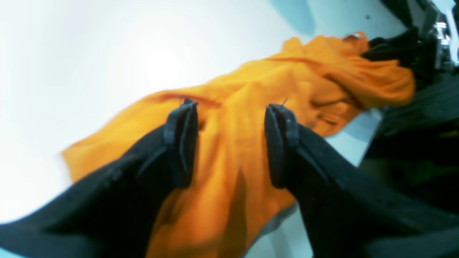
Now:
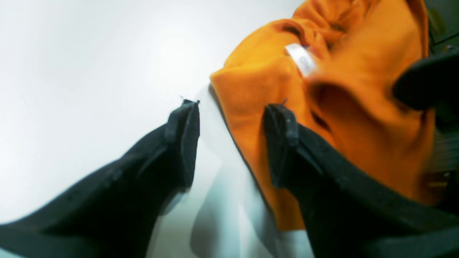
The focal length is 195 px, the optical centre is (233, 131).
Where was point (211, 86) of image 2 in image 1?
hidden
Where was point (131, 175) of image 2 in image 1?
on the gripper
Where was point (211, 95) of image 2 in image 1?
hidden
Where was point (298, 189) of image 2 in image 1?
on the gripper
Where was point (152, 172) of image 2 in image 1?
on the gripper
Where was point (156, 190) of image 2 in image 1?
on the gripper
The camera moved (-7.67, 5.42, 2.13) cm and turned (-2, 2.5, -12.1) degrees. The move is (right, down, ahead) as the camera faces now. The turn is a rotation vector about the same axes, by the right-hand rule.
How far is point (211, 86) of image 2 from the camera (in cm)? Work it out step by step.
Match in image 1: hidden, so can't triangulate
Depth by eye: about 11.5 cm
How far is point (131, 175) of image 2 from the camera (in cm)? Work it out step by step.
Match in image 1: it moves with the camera, so can't triangulate
Depth by eye: about 6.5 cm
